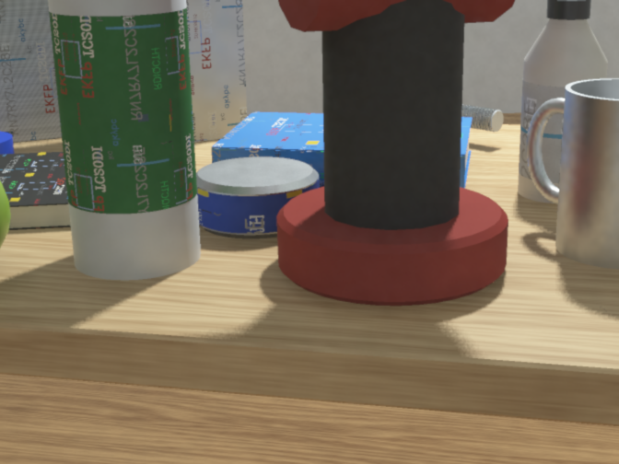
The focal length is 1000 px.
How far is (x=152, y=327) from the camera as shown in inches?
20.43

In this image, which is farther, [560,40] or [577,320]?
[560,40]

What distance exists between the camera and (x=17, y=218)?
0.675m

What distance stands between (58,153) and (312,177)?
9.79 inches

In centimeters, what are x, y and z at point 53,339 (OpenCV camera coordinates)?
(-13.2, 5.5, 52.3)

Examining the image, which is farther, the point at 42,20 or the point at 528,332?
the point at 42,20

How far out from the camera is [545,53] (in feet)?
2.255

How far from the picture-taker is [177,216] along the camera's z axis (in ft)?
1.921

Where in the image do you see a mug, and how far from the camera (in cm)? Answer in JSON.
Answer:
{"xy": [617, 170], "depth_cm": 56.6}

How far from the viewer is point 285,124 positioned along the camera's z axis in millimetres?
832

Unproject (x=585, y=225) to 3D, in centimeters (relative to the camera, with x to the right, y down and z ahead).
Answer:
(16.3, -0.4, 58.6)

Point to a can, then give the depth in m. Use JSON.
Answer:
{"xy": [250, 194], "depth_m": 0.636}

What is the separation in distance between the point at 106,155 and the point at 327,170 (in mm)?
123

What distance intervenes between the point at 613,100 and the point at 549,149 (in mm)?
145

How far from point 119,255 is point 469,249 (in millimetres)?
199

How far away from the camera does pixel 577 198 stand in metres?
0.587

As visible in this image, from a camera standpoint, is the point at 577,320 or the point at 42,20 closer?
the point at 577,320

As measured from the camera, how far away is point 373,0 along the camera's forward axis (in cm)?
50.6

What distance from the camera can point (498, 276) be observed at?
0.564m
